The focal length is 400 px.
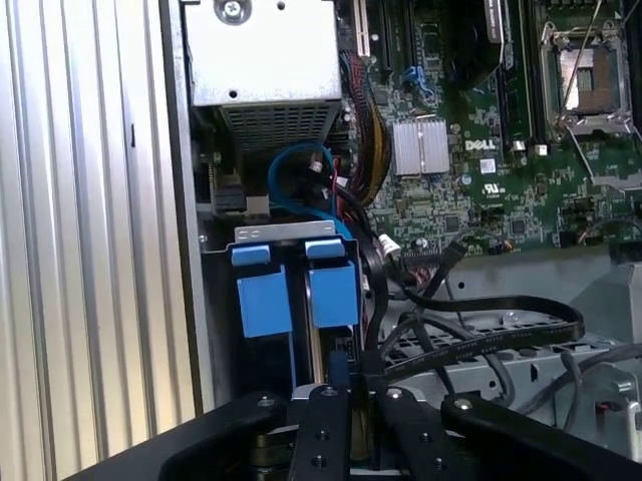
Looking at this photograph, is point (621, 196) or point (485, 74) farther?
point (621, 196)

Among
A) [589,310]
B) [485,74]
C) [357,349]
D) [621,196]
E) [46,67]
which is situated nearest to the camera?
[357,349]

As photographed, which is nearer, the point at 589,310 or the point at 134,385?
the point at 589,310

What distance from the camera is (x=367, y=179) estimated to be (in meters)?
0.250

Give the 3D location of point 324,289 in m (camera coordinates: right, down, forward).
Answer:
(0.001, 0.020, 0.175)

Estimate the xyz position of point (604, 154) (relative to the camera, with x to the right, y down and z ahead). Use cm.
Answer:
(24.5, -7.8, 34.0)

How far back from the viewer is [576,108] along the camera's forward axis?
0.332 meters

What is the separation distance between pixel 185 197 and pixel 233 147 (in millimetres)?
56

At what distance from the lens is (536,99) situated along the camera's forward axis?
33.0 cm

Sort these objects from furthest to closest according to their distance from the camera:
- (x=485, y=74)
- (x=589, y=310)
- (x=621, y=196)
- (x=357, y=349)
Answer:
(x=621, y=196) → (x=589, y=310) → (x=485, y=74) → (x=357, y=349)

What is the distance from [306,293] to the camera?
0.180 meters

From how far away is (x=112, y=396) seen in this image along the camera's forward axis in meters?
0.313

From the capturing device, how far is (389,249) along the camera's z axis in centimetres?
23.8

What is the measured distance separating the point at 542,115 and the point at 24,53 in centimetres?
41.9

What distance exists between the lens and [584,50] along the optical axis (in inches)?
13.14

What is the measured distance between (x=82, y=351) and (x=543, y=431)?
32.8 cm

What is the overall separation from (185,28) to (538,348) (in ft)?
0.906

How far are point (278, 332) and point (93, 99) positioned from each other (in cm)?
26.6

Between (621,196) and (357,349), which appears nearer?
(357,349)

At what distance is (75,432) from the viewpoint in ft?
1.013

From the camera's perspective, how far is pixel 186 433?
92 millimetres

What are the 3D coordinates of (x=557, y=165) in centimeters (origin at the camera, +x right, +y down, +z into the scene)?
(20.0, -6.7, 33.4)

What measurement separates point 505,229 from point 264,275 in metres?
0.239
